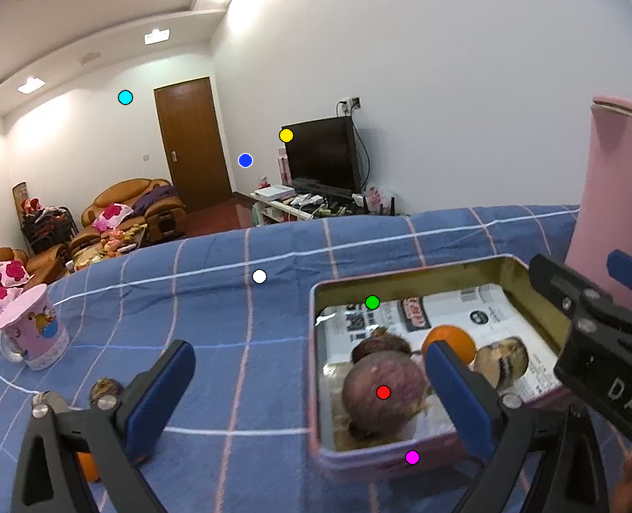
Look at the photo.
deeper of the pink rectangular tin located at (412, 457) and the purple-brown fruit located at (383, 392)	the purple-brown fruit
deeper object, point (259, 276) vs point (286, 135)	point (286, 135)
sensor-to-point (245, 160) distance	343.9 cm
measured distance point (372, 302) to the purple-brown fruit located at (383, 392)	12.0 cm
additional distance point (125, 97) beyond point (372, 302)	260.8 cm
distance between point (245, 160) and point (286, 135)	173.8 cm
